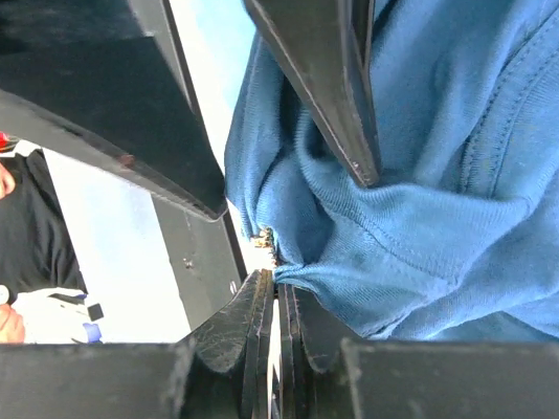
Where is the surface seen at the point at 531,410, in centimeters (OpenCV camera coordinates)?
(1.8, 1.5, 3.0)

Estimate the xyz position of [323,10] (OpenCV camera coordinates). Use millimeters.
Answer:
(7, -32, 66)

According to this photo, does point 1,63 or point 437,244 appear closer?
point 1,63

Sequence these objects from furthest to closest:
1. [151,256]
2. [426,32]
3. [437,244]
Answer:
[151,256]
[426,32]
[437,244]

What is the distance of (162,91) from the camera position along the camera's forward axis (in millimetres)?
120

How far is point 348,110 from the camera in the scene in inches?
3.37

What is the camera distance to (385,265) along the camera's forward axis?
117 millimetres

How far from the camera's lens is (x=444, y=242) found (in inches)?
4.36

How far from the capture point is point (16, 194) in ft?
3.147

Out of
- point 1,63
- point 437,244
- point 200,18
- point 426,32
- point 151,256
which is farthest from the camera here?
point 151,256

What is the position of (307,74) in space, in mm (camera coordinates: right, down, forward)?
(5, -25, 76)

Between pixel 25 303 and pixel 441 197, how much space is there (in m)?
1.193

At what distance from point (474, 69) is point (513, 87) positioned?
13 millimetres

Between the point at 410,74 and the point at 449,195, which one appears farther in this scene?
the point at 410,74

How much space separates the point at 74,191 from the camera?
2.347 feet

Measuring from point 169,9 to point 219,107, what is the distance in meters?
0.103

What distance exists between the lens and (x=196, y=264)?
0.435 metres

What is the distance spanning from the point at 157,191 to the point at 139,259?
0.478 metres

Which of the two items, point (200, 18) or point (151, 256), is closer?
point (200, 18)

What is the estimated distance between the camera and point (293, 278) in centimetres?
12.5

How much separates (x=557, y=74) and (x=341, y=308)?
0.094 meters

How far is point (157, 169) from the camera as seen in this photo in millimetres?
109

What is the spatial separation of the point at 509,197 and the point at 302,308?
0.072m
